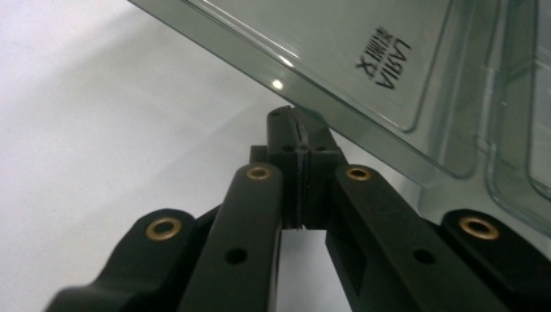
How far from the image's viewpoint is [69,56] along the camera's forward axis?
172 millimetres

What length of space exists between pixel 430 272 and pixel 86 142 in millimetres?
171

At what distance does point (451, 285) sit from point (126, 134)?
166mm

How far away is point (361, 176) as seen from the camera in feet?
0.272

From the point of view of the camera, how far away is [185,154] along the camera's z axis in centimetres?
16.6

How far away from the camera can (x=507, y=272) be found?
5.5 cm

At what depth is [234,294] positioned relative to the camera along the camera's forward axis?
4.9 cm

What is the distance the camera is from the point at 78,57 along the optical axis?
0.567ft

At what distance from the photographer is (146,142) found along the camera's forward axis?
16.3cm

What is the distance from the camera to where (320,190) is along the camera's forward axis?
0.091m

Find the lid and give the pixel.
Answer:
(338, 44)

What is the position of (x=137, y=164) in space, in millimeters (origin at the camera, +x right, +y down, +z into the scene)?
(-76, 5, 156)

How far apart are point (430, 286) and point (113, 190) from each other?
15.0cm

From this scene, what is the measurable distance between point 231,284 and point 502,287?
0.051 meters

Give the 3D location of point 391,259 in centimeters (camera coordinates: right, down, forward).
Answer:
(2.3, 2.0, 5.4)
